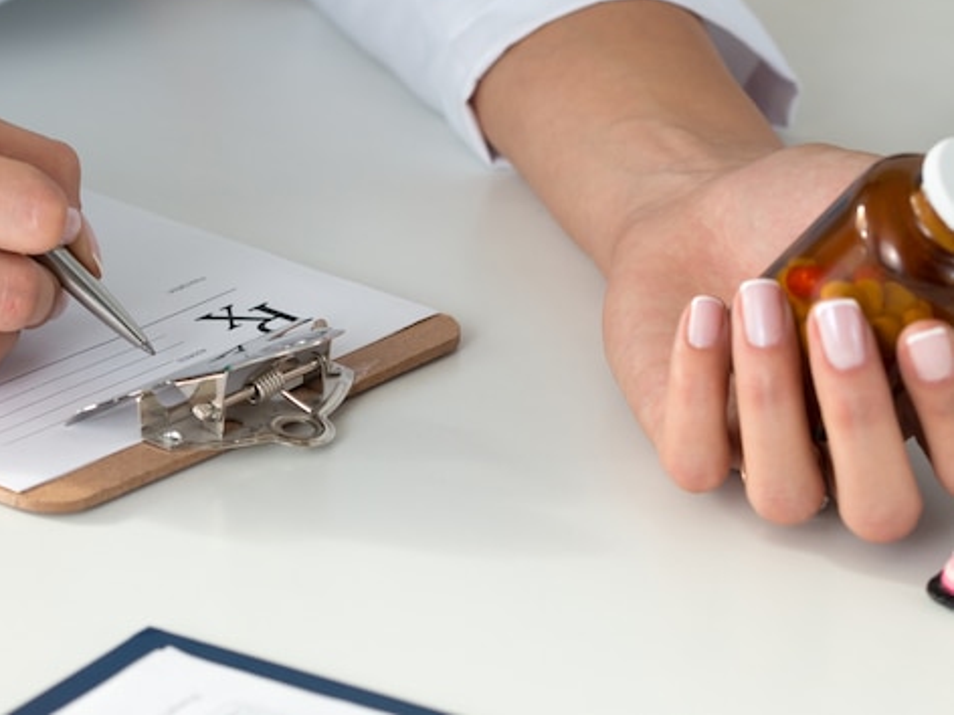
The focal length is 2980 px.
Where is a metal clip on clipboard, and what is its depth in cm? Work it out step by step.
Pixel: (247, 394)
Edges: (69, 421), (352, 372)
Apparent span = sqrt((352 - 69)**2 + (421 - 372)**2) = 287 px
Real span ~ 7.7 cm
Distance from the camera = focal length * real span / apparent span = 2980 * 7.7 / 287 = 80.0 cm
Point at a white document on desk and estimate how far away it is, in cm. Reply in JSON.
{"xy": [106, 366], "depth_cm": 82.3}
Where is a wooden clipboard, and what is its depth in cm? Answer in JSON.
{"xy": [138, 455], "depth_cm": 78.2}
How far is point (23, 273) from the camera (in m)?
0.793
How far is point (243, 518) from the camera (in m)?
0.766
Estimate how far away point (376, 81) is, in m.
1.055
